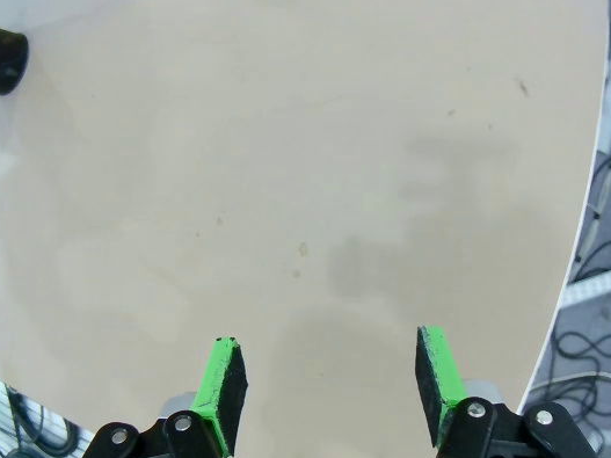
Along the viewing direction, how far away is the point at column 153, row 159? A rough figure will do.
The distance between the lens and the point at column 153, row 159 is 0.37m.
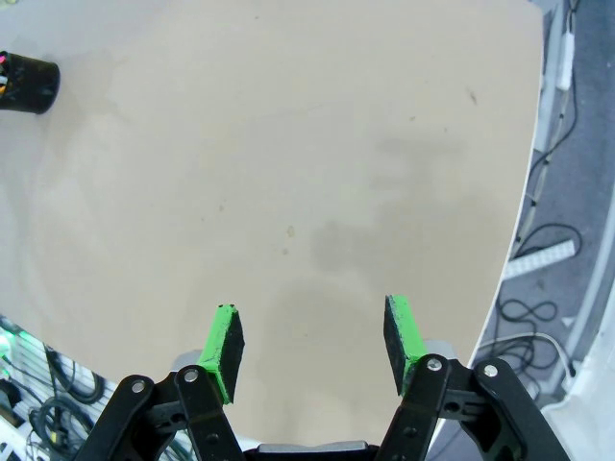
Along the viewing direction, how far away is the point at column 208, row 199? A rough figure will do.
The distance between the lens and the point at column 208, row 199 is 0.36m.
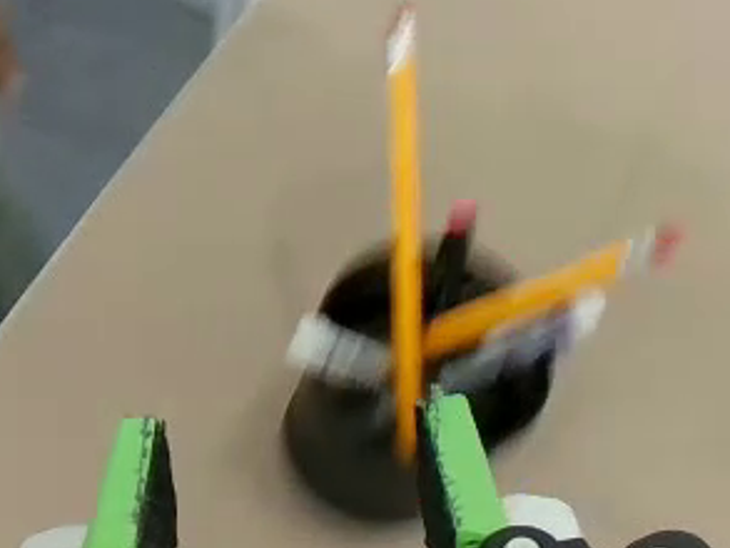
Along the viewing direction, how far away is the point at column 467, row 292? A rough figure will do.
The distance between the lens and the point at column 467, row 292 is 0.32m.
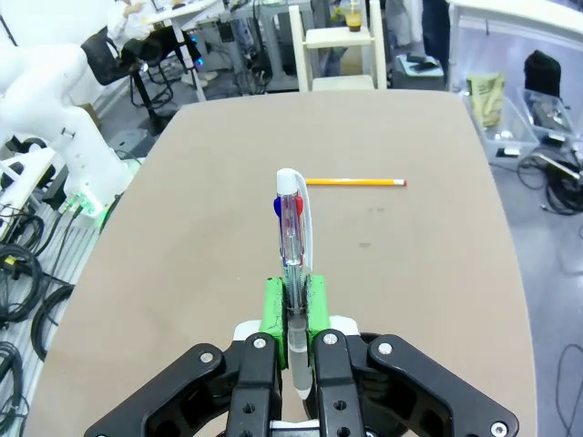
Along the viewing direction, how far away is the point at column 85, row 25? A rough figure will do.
The distance between the lens and the point at column 85, row 25 is 2.07m.
